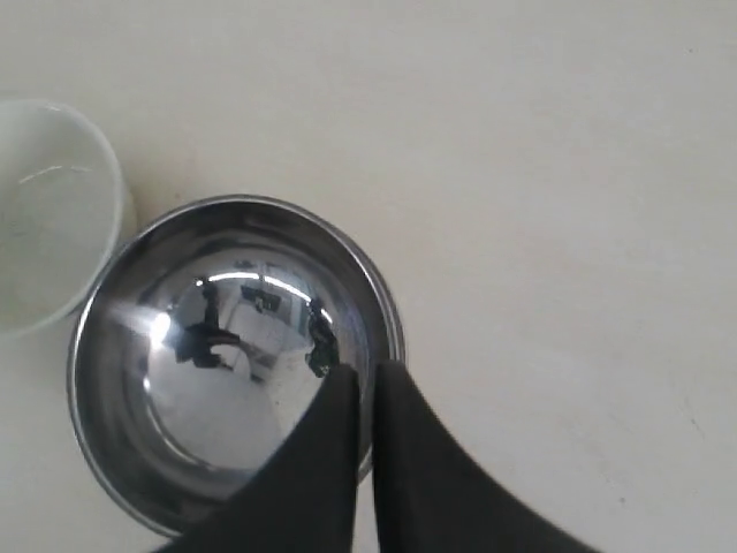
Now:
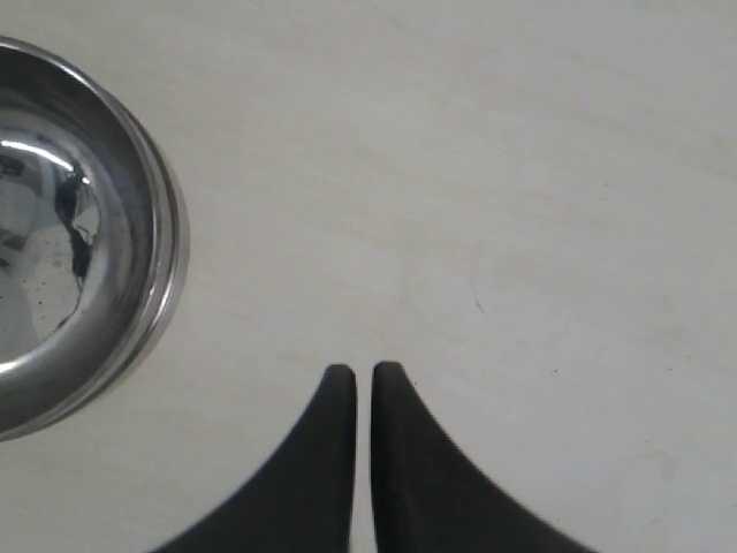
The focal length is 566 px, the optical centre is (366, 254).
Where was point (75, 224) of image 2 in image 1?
[315, 348]
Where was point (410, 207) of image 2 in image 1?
[616, 316]
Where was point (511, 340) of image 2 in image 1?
out of view
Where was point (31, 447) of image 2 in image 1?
hidden
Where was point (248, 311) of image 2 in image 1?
[452, 416]
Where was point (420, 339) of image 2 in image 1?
[633, 457]
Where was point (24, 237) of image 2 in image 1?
[275, 357]
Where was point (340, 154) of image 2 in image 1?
[539, 262]
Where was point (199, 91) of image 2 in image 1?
[404, 206]
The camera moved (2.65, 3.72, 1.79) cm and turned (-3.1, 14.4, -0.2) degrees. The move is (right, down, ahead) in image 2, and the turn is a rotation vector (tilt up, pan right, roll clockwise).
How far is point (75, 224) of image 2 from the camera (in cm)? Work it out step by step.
In image 1: (315, 348)
Lens distortion: small
With the camera's turn undone = (315, 348) rotated by (3.1, -14.4, 0.2) degrees = (166, 321)
Parallax in y = 321 - 224 = 97 px
Pixels from centre = 321 - 254 = 67 px
Depth = (focal length * move down - pixels from centre * move ahead) / parallax = (566 * 3.72 - 67 * 1.79) / 97 = (2105.52 - 119.93) / 97 = 1985.59 / 97 = 20.5 cm
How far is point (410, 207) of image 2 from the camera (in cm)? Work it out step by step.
In image 1: (616, 316)
Lens distortion: small
With the camera's turn undone = (616, 316) rotated by (3.1, -14.4, 0.2) degrees = (459, 282)
Parallax in y = 282 - 207 = 75 px
Pixels from centre = 282 - 254 = 28 px
Depth = (focal length * move down - pixels from centre * move ahead) / parallax = (566 * 3.72 - 28 * 1.79) / 75 = (2105.52 - 50.12) / 75 = 2055.4 / 75 = 27.4 cm
